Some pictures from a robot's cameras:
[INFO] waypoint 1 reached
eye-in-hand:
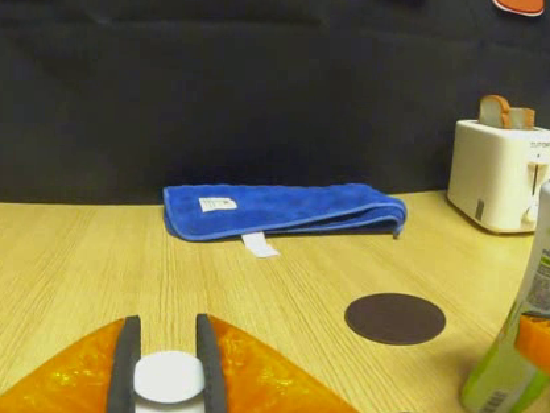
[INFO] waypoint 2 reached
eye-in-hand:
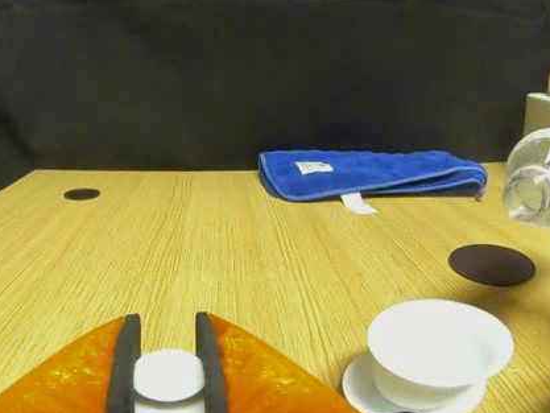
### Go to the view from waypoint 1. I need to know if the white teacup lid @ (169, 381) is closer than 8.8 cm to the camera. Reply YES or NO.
NO.

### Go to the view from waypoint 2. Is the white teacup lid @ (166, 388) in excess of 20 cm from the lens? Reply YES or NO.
NO.

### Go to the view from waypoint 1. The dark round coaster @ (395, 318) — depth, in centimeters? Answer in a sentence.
It's roughly 37 cm from the lens.

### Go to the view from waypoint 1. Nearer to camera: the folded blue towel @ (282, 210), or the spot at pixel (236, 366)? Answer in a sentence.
It's the spot at pixel (236, 366).

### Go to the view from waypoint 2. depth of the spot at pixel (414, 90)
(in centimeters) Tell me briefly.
64 cm.

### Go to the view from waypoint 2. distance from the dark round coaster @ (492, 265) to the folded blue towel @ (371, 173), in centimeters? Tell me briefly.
Roughly 27 cm in a straight line.

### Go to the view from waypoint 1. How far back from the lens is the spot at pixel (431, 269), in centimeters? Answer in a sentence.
Its depth is about 47 cm.

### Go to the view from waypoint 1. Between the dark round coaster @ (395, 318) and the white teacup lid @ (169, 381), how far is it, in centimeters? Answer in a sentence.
It comes to 30 cm.

